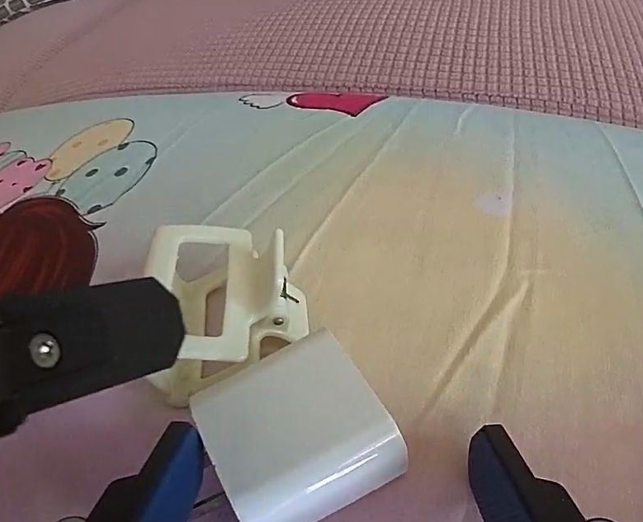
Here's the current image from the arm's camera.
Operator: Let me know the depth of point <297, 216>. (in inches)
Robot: About 7.7 inches
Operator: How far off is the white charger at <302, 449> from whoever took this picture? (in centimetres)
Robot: About 10.9 centimetres
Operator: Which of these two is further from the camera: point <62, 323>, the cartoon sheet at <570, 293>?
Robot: The cartoon sheet at <570, 293>
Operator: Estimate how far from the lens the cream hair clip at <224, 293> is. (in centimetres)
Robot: About 14.9 centimetres
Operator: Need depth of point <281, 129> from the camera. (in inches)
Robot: About 9.7 inches
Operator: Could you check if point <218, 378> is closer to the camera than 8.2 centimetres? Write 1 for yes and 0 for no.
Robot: 0
